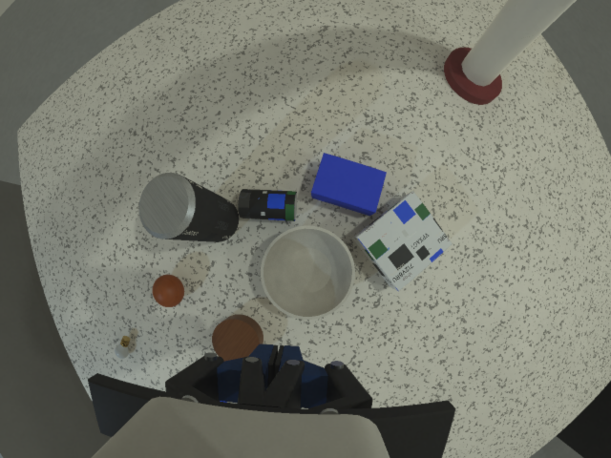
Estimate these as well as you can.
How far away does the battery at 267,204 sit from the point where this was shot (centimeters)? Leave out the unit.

30.6

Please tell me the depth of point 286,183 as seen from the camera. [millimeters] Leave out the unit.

340

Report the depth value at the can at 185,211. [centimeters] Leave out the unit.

20.6

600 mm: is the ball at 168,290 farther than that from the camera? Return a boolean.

false

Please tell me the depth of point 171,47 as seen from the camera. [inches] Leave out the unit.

14.3

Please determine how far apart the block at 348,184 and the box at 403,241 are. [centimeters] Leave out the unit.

8.2

